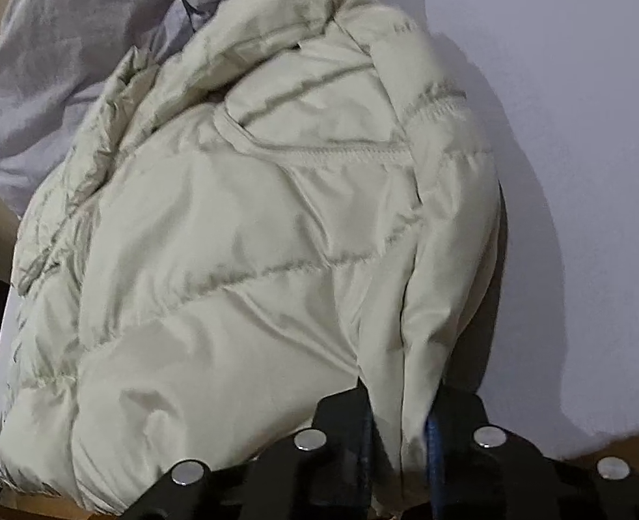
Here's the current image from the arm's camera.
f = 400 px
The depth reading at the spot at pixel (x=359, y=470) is 3 inches.
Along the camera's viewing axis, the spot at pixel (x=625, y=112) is 5 inches out.
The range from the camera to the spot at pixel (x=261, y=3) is 9 inches.
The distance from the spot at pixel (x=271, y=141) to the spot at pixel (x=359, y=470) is 6 inches.
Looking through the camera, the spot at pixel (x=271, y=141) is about 7 inches away.
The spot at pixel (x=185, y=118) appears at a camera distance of 10 inches.
